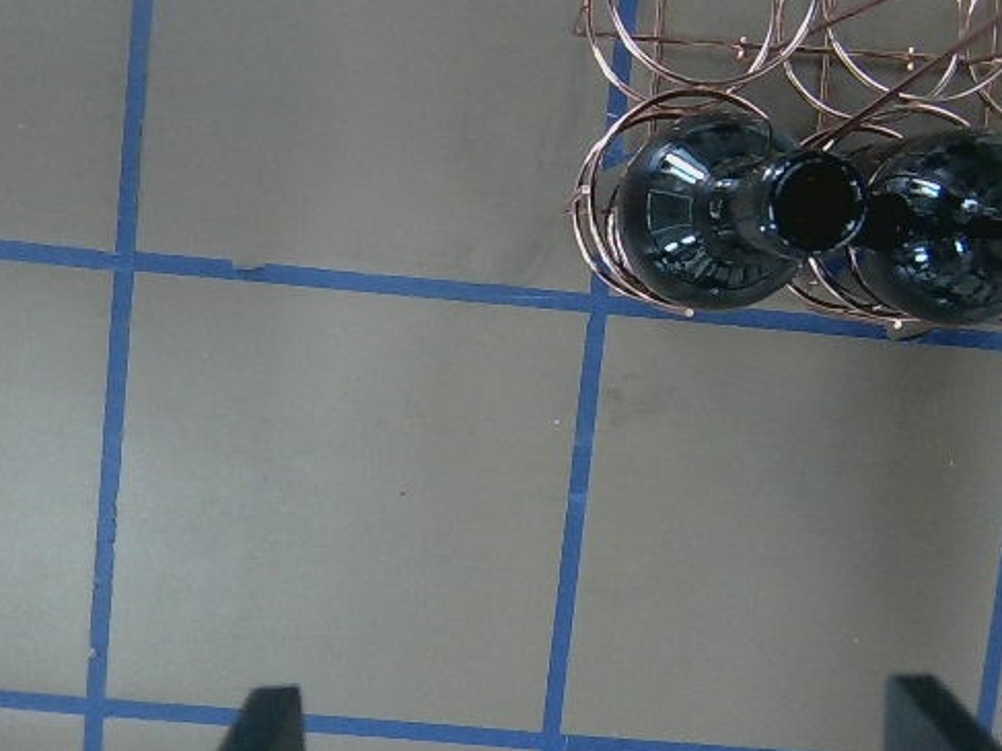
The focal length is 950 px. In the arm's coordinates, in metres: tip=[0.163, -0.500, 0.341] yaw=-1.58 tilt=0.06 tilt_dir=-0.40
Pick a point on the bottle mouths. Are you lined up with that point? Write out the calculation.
Bottle mouths: at (815, 202)
Where the gripper would land: (527, 436)
Error right in the image: about 0.067 m
Error up in the image: about 0.093 m
Image right, in the arm's axes = (cos(yaw), sin(yaw)) = (cos(-1.58), sin(-1.58)) = (-0.009, -1.000)
Image up, in the arm's axes = (-sin(yaw), cos(yaw)) = (1.000, -0.009)
Move = error right * image right + error up * image up = 0.067 * (-0.009, -1.000) + 0.093 * (1.000, -0.009) = (0.092, -0.068) m
Goal = tip + move = (0.163, -0.500) + (0.092, -0.068) = (0.255, -0.568) m
Length of the move = sqrt(0.092^2 + (-0.068)^2) = 0.114 m
Lined up (within 0.02 m)? 0.114 >= 0.02, so no
